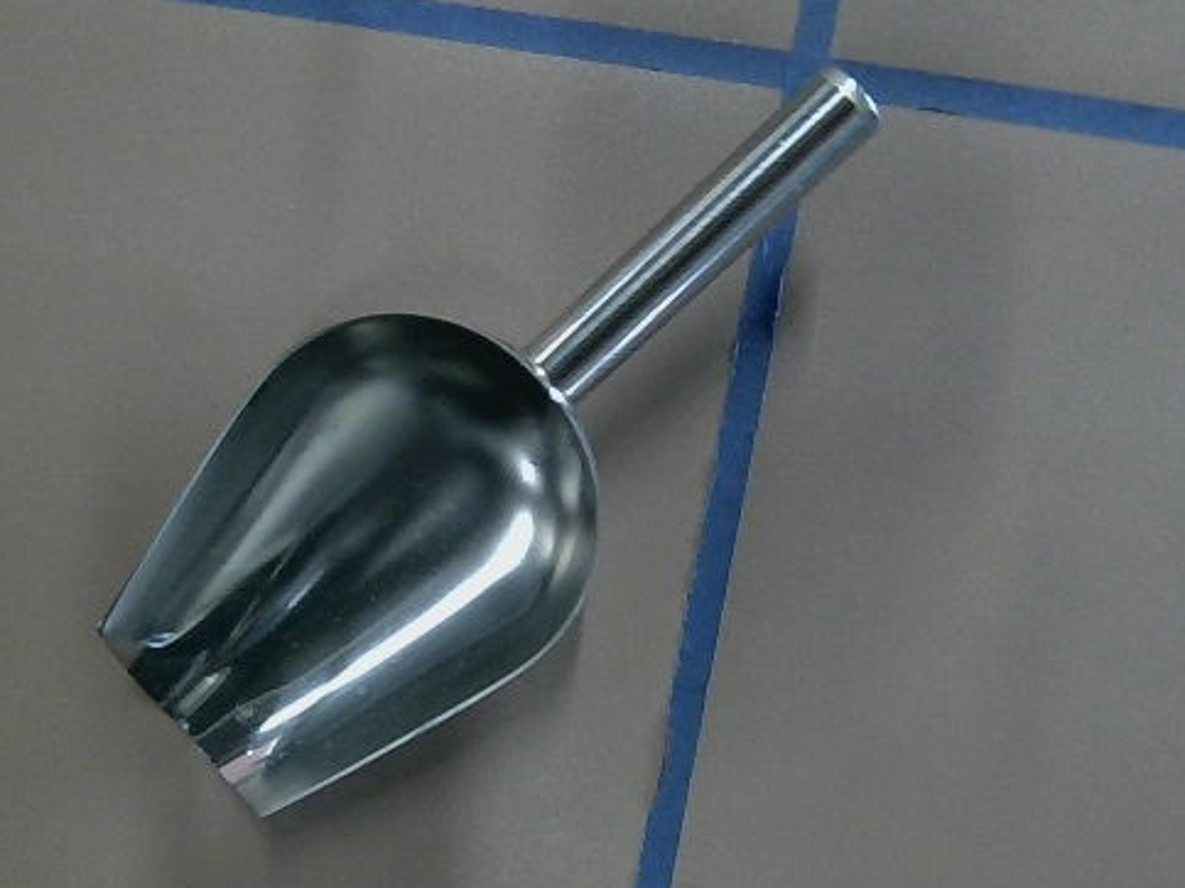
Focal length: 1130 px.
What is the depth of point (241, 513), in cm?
27.4
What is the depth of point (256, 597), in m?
0.279
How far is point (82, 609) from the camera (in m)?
0.305
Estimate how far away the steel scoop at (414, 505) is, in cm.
26.7
